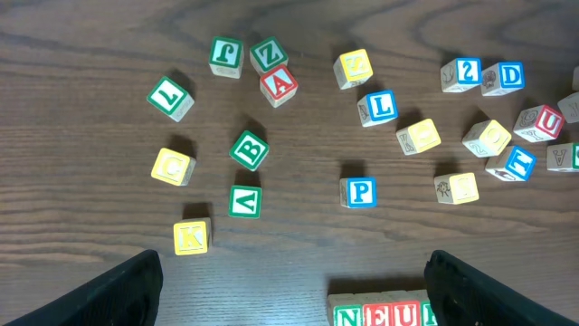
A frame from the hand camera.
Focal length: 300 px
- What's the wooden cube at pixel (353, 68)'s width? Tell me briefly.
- 3.9 cm
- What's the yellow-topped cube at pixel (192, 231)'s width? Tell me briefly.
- 3.2 cm
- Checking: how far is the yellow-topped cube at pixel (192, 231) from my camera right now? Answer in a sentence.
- It's 28.1 cm away.
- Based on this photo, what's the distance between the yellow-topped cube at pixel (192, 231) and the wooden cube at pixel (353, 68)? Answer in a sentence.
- It comes to 23.1 cm.
